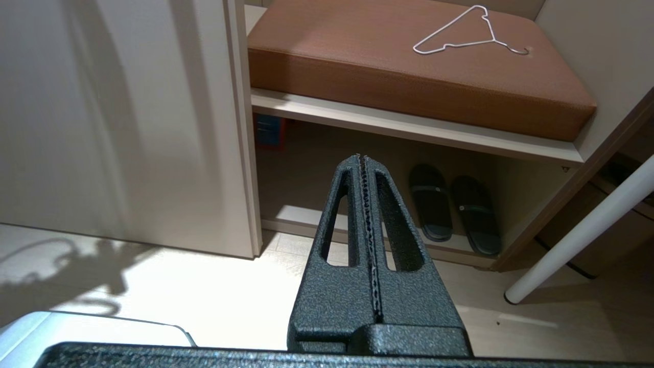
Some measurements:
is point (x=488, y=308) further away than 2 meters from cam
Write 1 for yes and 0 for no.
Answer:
0
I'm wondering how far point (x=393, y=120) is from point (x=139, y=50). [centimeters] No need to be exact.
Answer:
44 centimeters.
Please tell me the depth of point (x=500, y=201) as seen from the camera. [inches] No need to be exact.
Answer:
36 inches.
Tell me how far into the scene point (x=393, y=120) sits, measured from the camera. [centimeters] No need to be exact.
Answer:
65 centimeters.
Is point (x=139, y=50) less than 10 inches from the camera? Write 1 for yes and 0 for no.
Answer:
0
